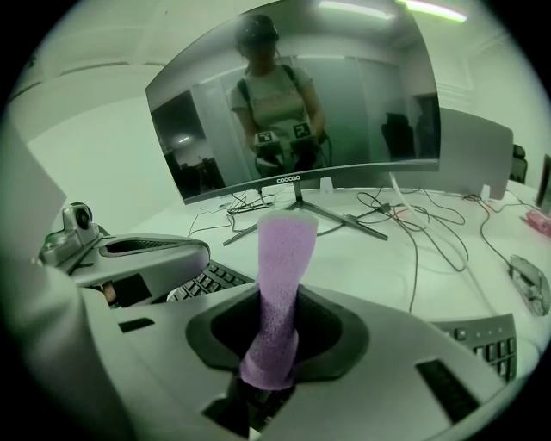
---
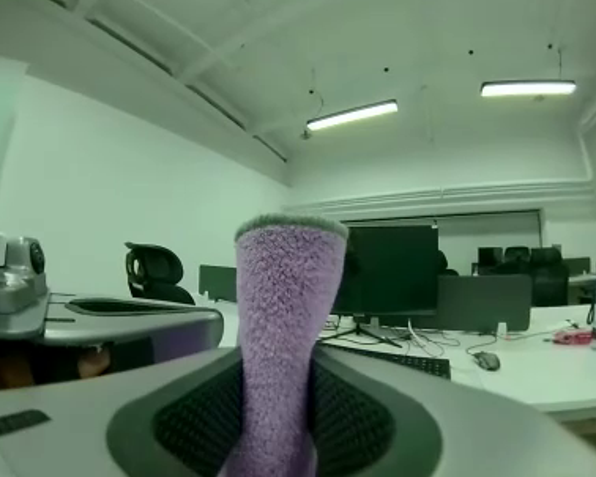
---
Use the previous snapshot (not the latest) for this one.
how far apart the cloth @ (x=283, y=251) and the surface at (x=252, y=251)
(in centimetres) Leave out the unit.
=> 16.2
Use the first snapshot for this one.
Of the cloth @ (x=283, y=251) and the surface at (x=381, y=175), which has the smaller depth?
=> cloth @ (x=283, y=251)
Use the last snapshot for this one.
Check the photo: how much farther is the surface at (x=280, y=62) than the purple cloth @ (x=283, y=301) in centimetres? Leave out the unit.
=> 247.8
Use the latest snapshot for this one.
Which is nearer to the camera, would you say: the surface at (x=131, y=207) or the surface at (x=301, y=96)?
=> surface at (x=131, y=207)
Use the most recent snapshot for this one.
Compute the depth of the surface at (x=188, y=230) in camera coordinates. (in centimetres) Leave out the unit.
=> 274.3
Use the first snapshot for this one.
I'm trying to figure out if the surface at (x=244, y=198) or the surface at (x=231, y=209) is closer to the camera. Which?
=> surface at (x=231, y=209)
